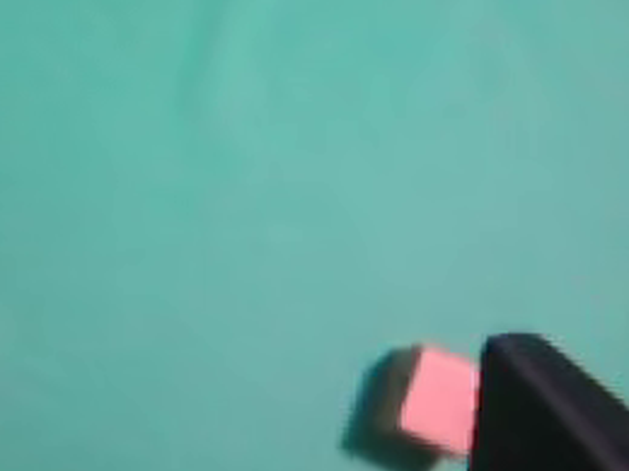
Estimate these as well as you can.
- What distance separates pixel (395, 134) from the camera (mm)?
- Somewhere near 459 millimeters.
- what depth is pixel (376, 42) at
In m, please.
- 0.46 meters from the camera.
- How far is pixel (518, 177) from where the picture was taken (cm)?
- Roughly 47 centimeters.
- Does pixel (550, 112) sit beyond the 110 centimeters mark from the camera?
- no
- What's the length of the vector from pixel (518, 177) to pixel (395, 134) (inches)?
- It's about 2 inches.
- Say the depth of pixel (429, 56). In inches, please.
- The camera is 18 inches from pixel (429, 56).
